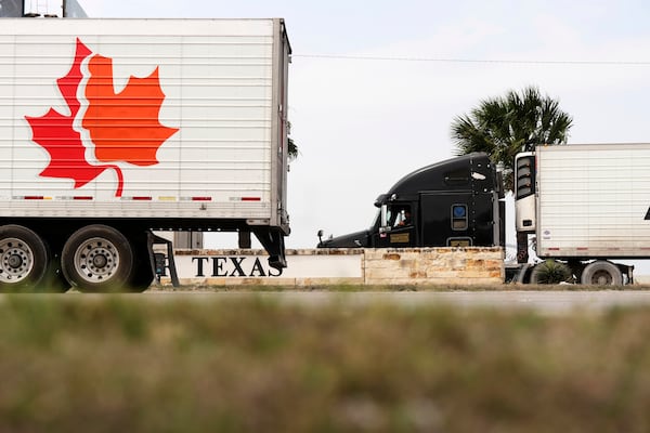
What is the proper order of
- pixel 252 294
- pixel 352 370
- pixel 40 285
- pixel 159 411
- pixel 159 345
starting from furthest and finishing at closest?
pixel 40 285 > pixel 252 294 > pixel 159 345 > pixel 352 370 > pixel 159 411

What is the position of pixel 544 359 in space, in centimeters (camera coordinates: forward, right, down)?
(347, 80, 52)

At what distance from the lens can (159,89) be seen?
14.5 metres

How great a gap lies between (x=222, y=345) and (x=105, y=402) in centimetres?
107

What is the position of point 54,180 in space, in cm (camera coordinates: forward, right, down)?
(1452, -413, -55)

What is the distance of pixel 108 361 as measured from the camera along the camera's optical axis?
3.40 metres

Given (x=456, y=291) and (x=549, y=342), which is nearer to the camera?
(x=549, y=342)

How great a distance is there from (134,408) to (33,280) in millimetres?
11608

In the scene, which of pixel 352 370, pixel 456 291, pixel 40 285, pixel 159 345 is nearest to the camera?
pixel 352 370

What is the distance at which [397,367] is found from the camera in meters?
3.29

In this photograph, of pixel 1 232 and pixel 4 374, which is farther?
pixel 1 232

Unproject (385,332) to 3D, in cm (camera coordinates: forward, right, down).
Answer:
(396, 25, 49)

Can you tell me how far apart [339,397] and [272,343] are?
90 cm

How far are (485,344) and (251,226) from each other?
11.0m

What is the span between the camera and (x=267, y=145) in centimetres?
1445

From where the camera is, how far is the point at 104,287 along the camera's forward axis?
44.6 ft

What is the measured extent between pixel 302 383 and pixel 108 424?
0.64 m

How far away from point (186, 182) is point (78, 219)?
5.77 ft

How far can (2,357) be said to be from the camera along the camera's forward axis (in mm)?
3578

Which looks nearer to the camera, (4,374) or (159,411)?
(159,411)

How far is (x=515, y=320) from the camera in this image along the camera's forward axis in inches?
185

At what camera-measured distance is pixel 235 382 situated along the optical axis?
305cm

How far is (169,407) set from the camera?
9.06ft
